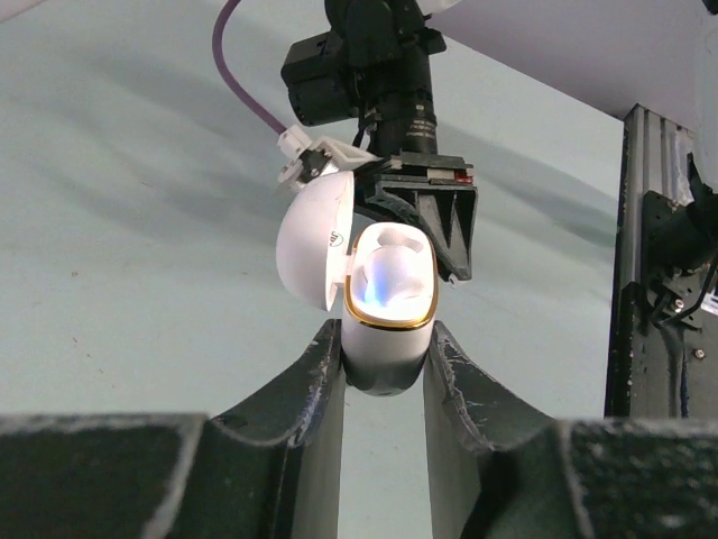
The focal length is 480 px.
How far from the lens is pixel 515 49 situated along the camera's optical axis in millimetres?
751

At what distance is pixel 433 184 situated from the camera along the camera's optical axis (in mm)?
385

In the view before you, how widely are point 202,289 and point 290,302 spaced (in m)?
0.07

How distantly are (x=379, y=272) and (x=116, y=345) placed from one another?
32.0cm

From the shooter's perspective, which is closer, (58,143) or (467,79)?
(58,143)

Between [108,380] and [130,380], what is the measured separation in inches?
0.57

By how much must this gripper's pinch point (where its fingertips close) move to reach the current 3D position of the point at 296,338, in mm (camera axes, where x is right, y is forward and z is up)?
(-60, 252, -37)

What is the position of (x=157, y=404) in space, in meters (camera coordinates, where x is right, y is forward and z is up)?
(-0.141, 0.350, -0.095)

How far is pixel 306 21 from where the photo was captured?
65.6cm

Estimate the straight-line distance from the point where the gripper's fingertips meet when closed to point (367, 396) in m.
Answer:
0.25

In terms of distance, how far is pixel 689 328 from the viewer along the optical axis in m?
0.49

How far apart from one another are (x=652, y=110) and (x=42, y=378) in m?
0.86

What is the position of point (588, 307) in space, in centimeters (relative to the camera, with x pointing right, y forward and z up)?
(24.1, 48.9, -4.0)

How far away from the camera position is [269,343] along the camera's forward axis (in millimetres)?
393

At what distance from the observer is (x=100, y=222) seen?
42.1cm

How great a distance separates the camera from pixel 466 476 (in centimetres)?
6.2

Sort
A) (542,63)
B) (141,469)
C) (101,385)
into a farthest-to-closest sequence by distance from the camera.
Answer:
(542,63), (101,385), (141,469)

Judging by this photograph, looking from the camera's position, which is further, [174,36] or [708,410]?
[174,36]

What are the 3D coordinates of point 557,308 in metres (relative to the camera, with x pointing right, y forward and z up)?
(0.202, 0.478, -0.039)

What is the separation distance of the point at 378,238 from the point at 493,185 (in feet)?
1.56

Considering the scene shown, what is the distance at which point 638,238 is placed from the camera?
0.55 metres

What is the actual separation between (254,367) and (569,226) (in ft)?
1.29

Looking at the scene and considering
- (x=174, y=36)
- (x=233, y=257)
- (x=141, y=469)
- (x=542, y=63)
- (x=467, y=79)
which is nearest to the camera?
(x=141, y=469)

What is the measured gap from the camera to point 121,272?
15.76 inches

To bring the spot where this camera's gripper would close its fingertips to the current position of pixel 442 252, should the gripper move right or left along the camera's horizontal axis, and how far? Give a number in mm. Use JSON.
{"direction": "right", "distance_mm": 62}

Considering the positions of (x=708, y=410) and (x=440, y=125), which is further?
(x=440, y=125)

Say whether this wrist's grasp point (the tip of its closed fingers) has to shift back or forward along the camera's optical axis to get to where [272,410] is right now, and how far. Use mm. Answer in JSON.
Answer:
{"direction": "back", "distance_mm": 67}
